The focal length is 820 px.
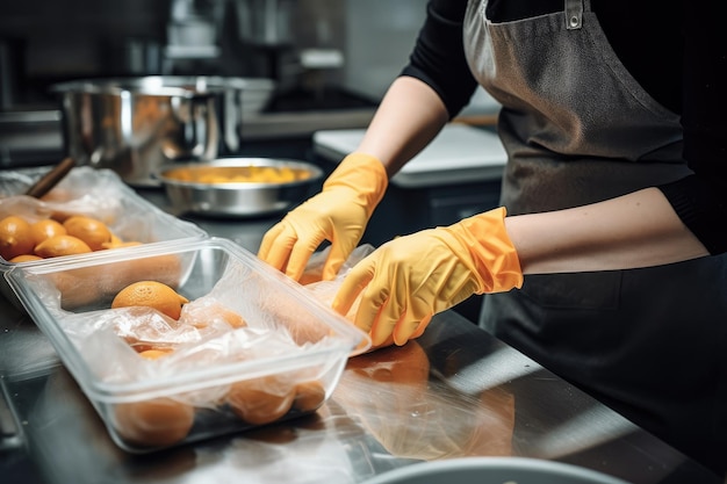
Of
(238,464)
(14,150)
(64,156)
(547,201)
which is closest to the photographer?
(238,464)

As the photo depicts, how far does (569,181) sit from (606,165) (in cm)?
7

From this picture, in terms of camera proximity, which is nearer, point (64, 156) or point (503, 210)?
point (503, 210)

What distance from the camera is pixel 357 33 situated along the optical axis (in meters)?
3.44

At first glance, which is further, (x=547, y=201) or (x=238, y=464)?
(x=547, y=201)

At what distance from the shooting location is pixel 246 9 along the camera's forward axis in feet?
10.6

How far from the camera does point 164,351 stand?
94cm

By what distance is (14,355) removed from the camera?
1.08 m

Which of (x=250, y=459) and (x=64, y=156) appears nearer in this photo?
(x=250, y=459)

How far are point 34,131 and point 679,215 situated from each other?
2.18m

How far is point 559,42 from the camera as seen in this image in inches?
51.1

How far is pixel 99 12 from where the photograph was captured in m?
3.08

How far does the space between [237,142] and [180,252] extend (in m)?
0.98

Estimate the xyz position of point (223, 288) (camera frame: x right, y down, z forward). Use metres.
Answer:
(-0.19, 0.06, 1.12)

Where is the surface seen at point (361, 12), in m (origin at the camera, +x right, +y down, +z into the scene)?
(-0.01, -0.96, 3.41)

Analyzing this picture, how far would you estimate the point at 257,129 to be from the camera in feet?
9.20

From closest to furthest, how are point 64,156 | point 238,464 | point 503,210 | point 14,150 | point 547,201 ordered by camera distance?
1. point 238,464
2. point 503,210
3. point 547,201
4. point 64,156
5. point 14,150

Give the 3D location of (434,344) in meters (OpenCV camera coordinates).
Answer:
(0.10, 0.14, 1.14)

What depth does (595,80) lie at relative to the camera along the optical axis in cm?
128

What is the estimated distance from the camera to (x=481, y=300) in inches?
88.4

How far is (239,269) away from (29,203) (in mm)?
541

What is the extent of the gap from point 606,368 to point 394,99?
635 millimetres

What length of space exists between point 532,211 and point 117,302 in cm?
80
